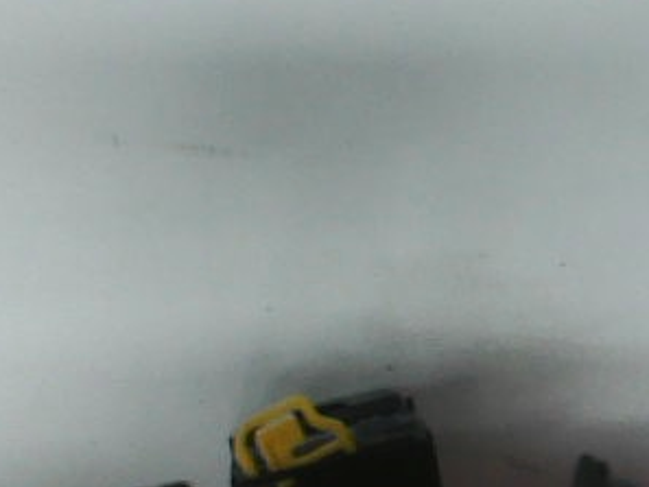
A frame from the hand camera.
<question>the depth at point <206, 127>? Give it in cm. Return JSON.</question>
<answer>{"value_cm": 18.2}</answer>
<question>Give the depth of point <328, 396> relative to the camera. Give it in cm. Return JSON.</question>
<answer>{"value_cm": 18.4}</answer>
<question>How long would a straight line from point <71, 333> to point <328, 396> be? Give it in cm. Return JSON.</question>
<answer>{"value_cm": 4.5}</answer>
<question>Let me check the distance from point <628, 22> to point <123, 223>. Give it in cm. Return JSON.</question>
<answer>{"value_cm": 9.3}</answer>
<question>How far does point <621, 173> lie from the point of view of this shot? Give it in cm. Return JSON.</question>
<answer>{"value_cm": 18.7}</answer>
